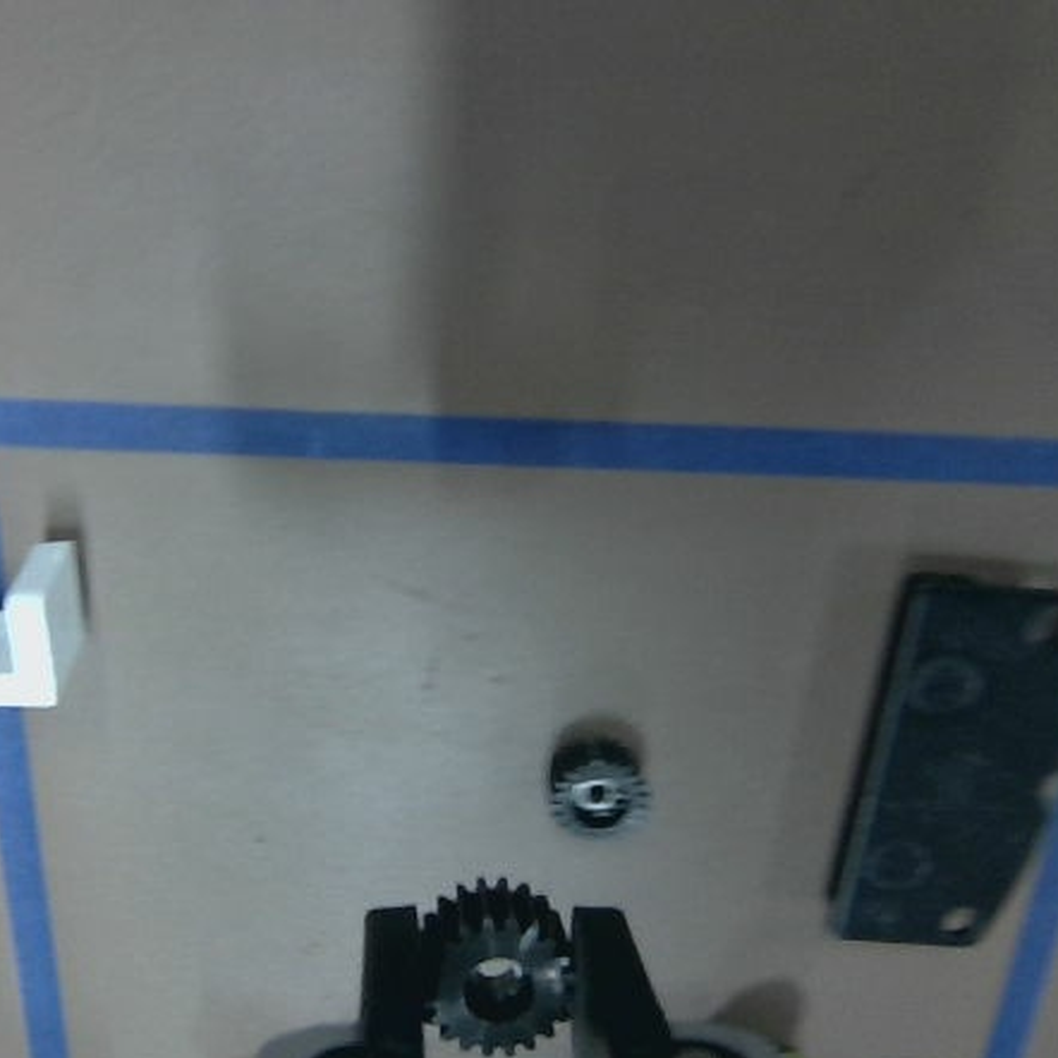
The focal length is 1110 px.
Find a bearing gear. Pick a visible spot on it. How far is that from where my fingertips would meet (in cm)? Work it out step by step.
Where the fingertips would meet: pixel (494, 977), depth ≈ 16.0 cm
Bearing gear: pixel (494, 939), depth ≈ 14.7 cm
Forward = object depth - fingertip depth = 14.7 - 16.0 = -1.3 cm
Right of the fingertips ≈ -0.1 cm
Down from the fingertips ≈ -1.0 cm
Total distance = √(forward² + right² + down²) = √((-1.3)² + (-0.1)² + (-1.0)²) = 1.6 cm
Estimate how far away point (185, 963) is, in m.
0.276
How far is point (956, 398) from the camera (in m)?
0.218
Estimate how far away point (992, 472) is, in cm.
22.3
